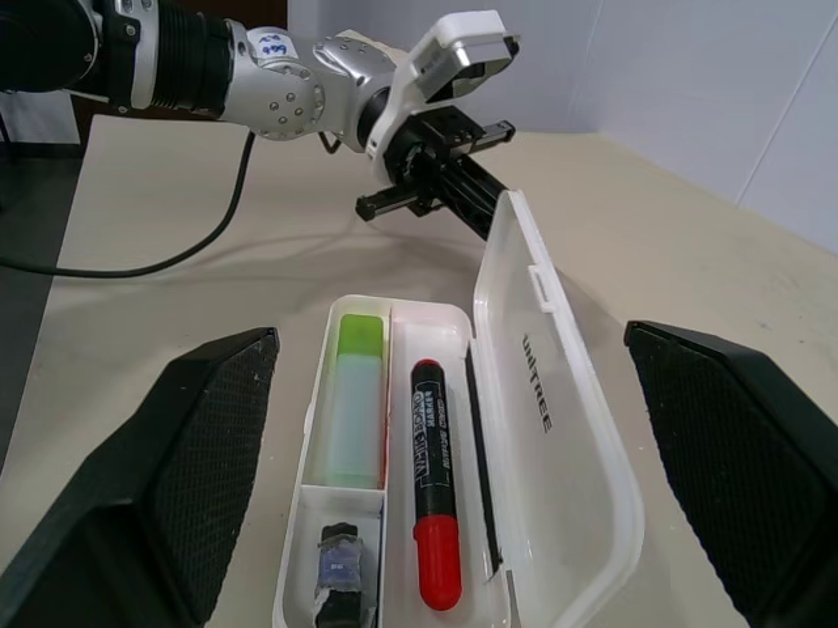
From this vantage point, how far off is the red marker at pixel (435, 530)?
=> Somewhere near 222 millimetres.
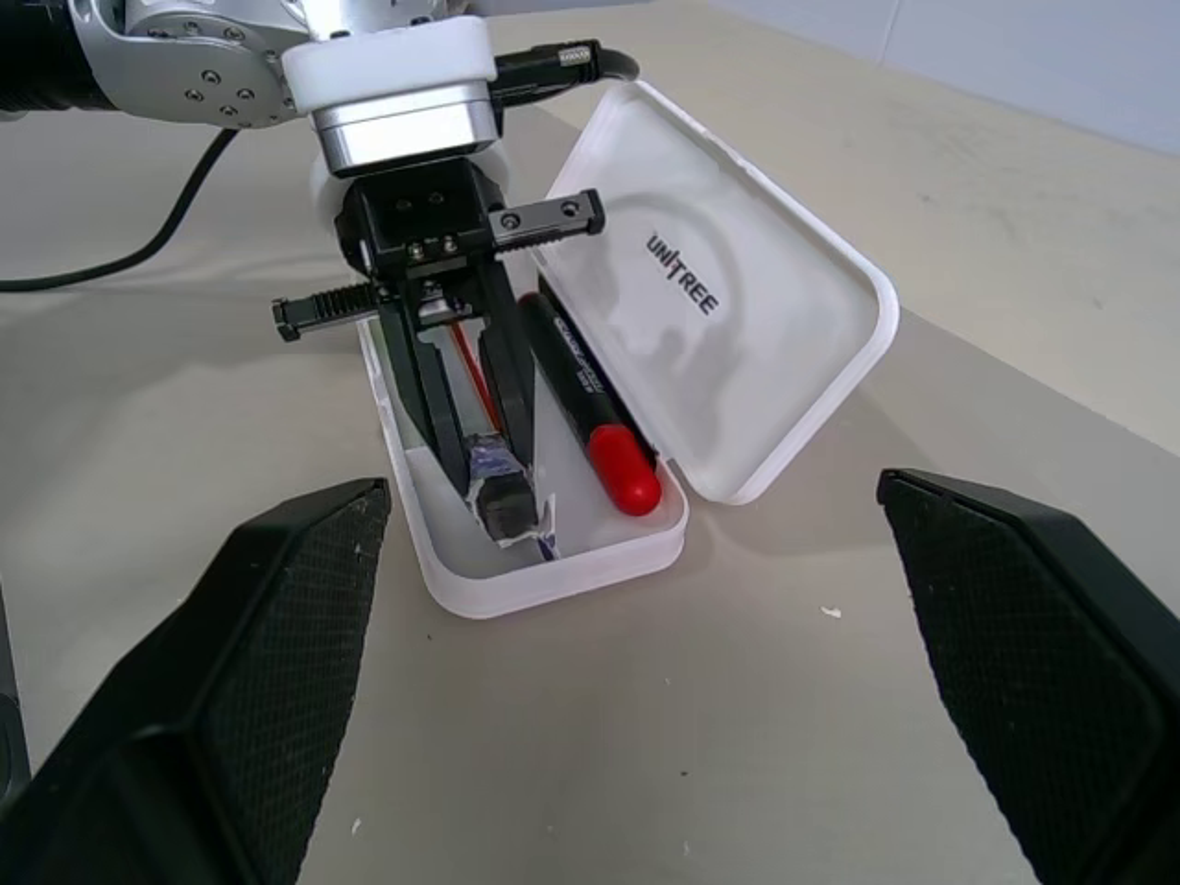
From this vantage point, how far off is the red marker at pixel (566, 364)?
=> Somewhere near 290 millimetres.
